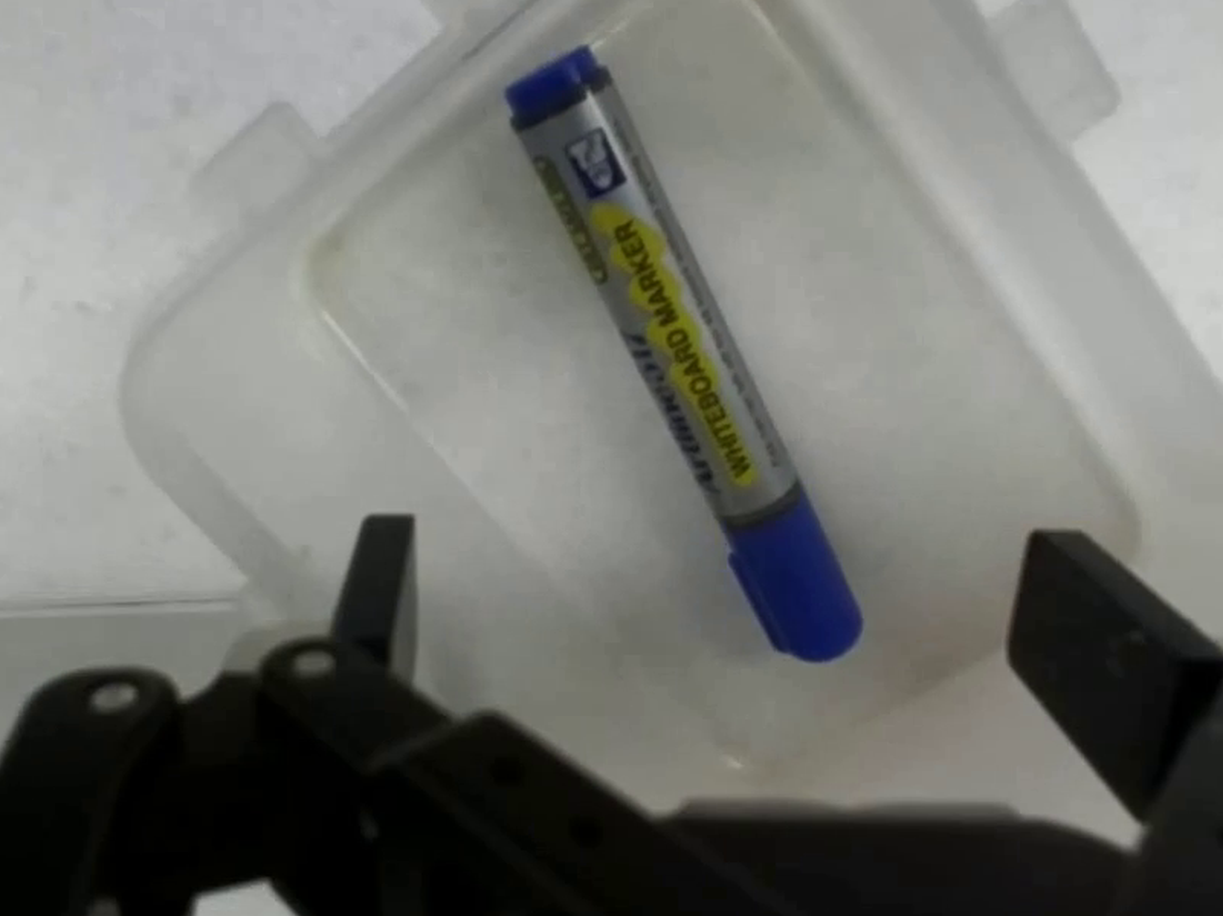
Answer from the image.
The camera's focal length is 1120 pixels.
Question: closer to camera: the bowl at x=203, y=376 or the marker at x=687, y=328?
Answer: the marker

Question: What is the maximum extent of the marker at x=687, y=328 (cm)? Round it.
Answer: 13 cm

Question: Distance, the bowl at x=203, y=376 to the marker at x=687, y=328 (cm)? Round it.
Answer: 10 cm

